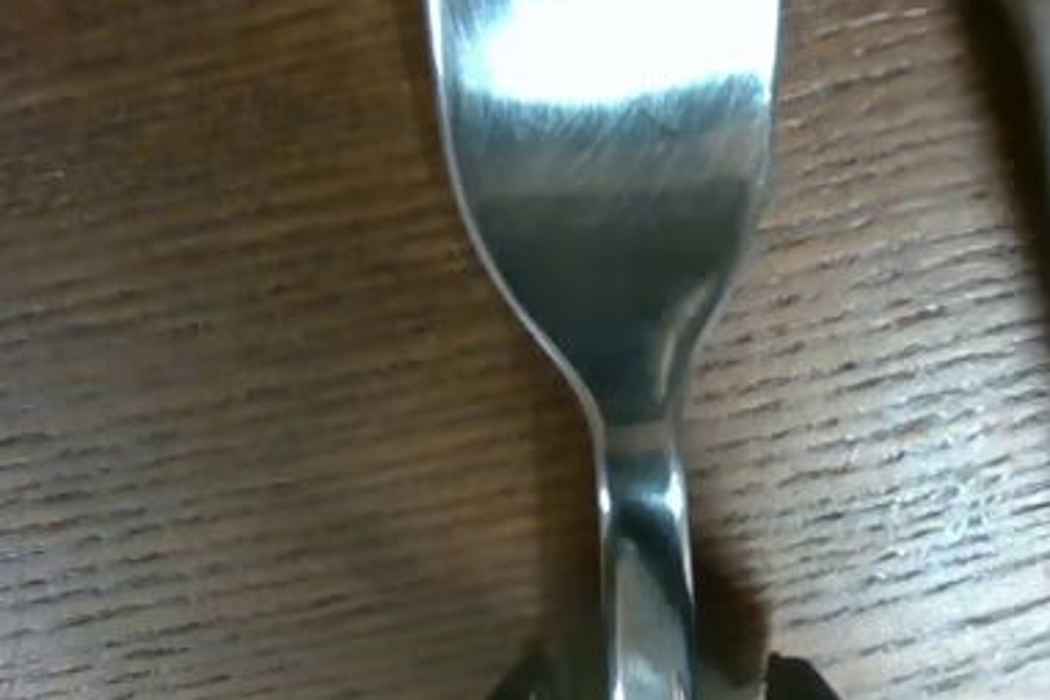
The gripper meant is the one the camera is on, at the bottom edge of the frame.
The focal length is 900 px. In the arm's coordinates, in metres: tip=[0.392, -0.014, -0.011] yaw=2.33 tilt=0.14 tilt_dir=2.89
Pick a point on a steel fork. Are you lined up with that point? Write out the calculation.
Steel fork: pixel (604, 152)
Where the gripper would land: (651, 696)
Offset right in the image ≈ -0.004 m
Offset up in the image ≈ 0.058 m
Image right, in the arm's axes = (cos(yaw), sin(yaw)) = (cos(2.33), sin(2.33)) = (-0.688, 0.725)
Image up, in the arm's axes = (-sin(yaw), cos(yaw)) = (-0.725, -0.688)
Move = offset right * image right + offset up * image up = -0.004 * (-0.688, 0.725) + 0.058 * (-0.725, -0.688) = (-0.039, -0.043) m
Goal = tip + move = (0.392, -0.014) + (-0.039, -0.043) = (0.353, -0.057) m
Distance to move = sqrt((-0.039)^2 + (-0.043)^2) = 0.058 m
Lined up (within 0.02 m)? 0.058 >= 0.02, so no
